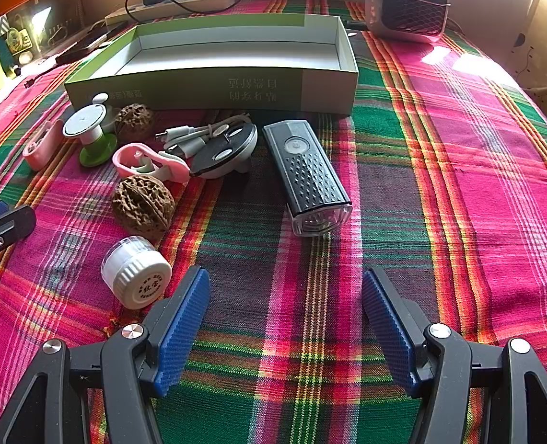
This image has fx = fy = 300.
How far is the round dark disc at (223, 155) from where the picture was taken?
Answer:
14.4 centimetres.
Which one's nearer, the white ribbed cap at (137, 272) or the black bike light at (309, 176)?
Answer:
The white ribbed cap.
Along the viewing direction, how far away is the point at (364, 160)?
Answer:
17.1 centimetres.
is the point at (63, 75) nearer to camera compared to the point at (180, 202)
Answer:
No.
